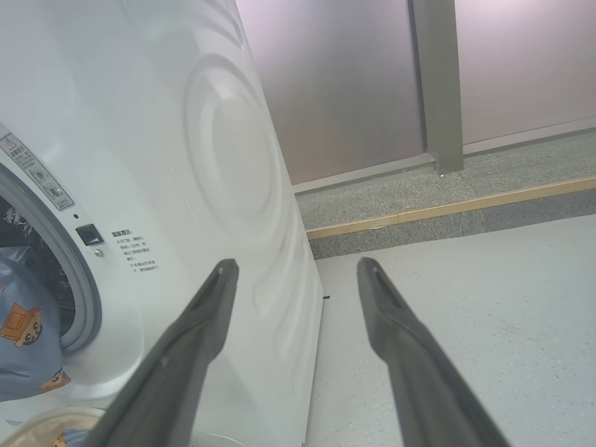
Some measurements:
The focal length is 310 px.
The spot at pixel (200, 180) is how far from the camera?
A. 17.0 centimeters B. 4.2 centimeters C. 34.5 centimeters D. 8.4 centimeters
C. 34.5 centimeters
How far into the scene is the spot at pixel (96, 158), counting from the camera?
A. 51.8 centimeters B. 24.7 centimeters
B. 24.7 centimeters
For this image, determine the depth of the spot at pixel (468, 167).
A. 57.9 centimeters B. 31.9 centimeters C. 17.5 centimeters D. 105.3 centimeters
D. 105.3 centimeters
I'm checking: the spot at pixel (537, 156) further than 44 centimeters from the camera?
A. Yes B. No
A. Yes
If I'm looking through this camera, how far away is the spot at pixel (595, 57)?
A. 47.2 centimeters B. 91.4 centimeters
B. 91.4 centimeters
Quick check: how far is the spot at pixel (595, 57) from the spot at pixel (468, 167)?
A. 50.5 centimeters B. 108.2 centimeters
A. 50.5 centimeters
